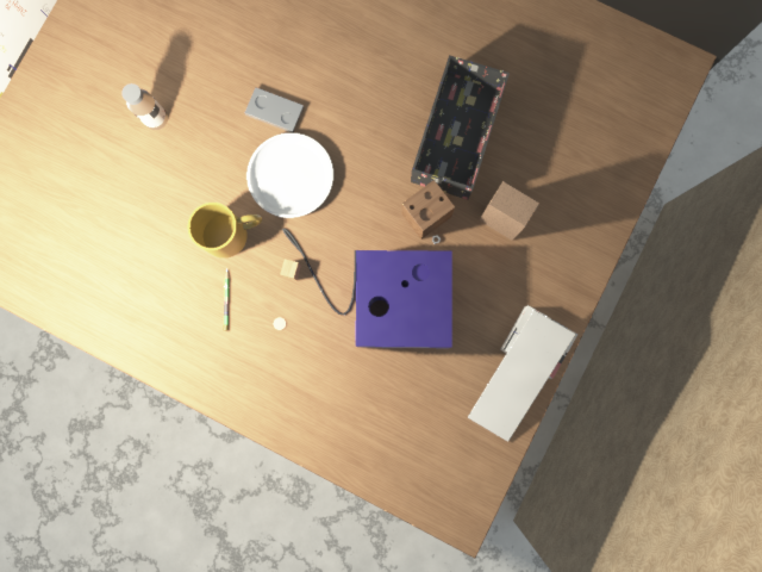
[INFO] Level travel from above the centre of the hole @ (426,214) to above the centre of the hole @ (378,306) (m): 0.165
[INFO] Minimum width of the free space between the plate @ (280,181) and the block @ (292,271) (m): 0.073
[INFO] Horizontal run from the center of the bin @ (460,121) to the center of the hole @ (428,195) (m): 0.135
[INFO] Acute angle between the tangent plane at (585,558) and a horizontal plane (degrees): 90
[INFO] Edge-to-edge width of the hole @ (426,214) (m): 0.022
